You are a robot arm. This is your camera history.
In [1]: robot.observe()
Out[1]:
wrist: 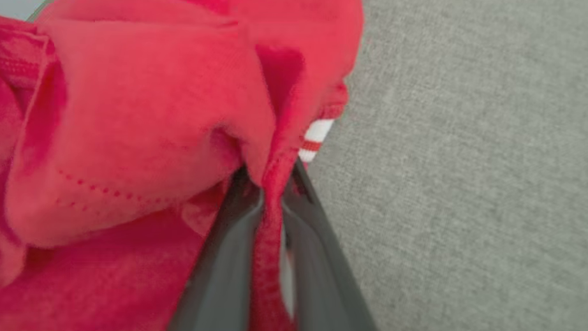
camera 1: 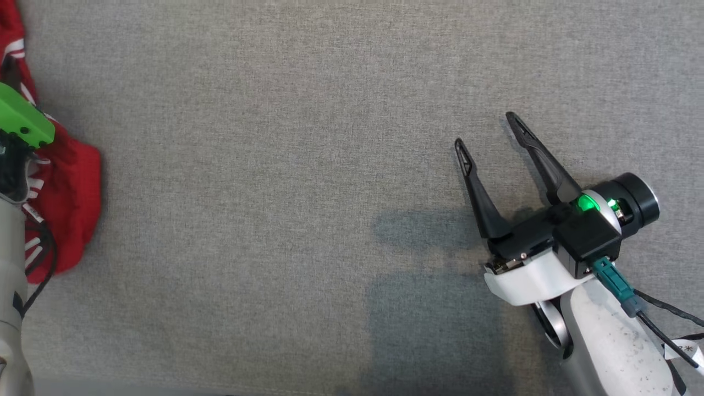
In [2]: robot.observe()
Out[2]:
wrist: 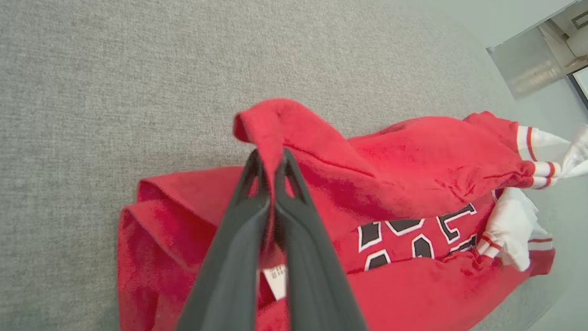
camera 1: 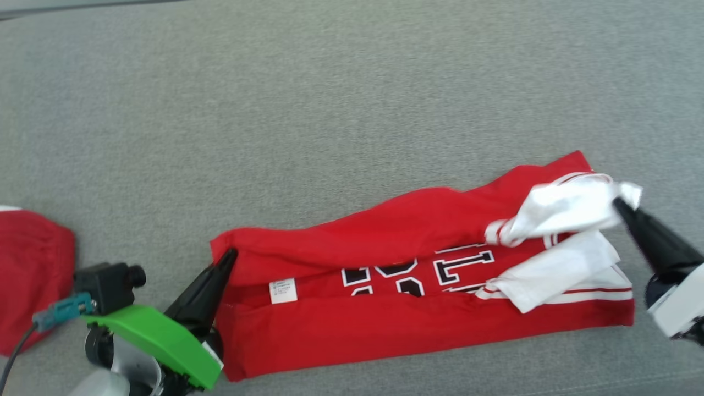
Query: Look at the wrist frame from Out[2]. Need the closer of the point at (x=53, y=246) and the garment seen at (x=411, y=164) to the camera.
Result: point at (x=53, y=246)
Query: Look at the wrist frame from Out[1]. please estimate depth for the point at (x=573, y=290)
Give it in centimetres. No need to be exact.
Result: 11
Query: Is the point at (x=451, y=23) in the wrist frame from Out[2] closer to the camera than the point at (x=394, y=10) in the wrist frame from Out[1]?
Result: nope
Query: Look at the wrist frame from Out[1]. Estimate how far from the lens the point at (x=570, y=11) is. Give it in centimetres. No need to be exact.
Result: 15
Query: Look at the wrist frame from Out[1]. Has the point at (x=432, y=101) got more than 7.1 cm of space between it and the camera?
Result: yep
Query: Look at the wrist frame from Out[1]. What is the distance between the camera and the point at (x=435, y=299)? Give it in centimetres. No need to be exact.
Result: 10
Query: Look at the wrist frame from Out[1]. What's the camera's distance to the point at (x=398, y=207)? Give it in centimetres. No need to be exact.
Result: 11
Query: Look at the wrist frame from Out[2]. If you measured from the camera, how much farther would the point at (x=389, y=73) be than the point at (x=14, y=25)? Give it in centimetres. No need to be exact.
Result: 18
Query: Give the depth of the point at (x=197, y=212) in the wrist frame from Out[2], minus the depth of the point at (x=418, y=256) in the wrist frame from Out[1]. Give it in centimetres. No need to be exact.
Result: 2
